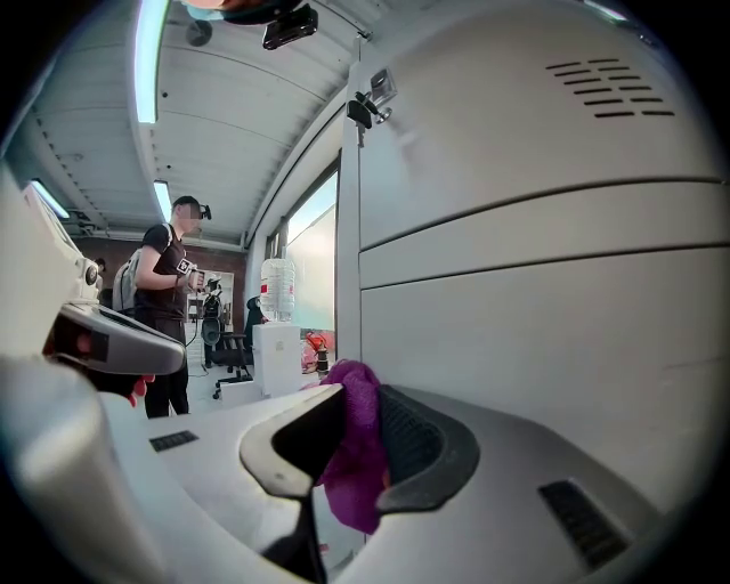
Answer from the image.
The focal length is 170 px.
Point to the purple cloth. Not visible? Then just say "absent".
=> column 356, row 451
